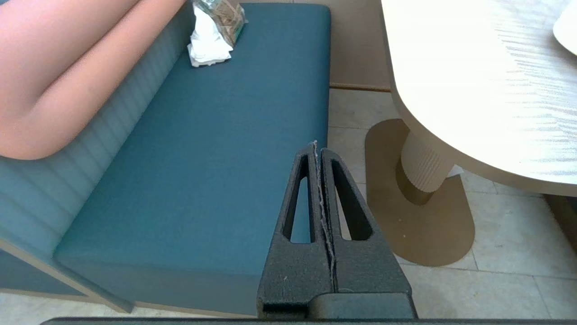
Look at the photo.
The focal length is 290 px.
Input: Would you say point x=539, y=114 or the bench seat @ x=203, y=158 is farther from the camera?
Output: the bench seat @ x=203, y=158
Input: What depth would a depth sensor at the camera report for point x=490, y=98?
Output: ~15.5 in
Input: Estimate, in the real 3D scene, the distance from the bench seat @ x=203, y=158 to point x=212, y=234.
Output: ~8.4 in
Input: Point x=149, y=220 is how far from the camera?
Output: ~24.4 in
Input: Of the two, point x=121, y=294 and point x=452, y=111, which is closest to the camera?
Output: point x=452, y=111
